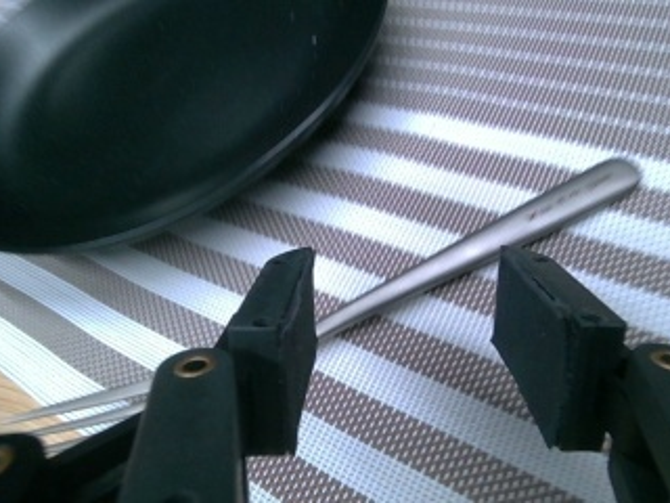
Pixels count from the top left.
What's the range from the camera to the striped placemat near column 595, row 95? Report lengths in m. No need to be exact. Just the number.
0.15
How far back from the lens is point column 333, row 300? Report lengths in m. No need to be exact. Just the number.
0.14
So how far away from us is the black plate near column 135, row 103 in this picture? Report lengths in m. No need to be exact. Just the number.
0.21
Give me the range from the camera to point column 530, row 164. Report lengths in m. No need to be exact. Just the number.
0.14
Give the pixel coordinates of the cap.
not in the image
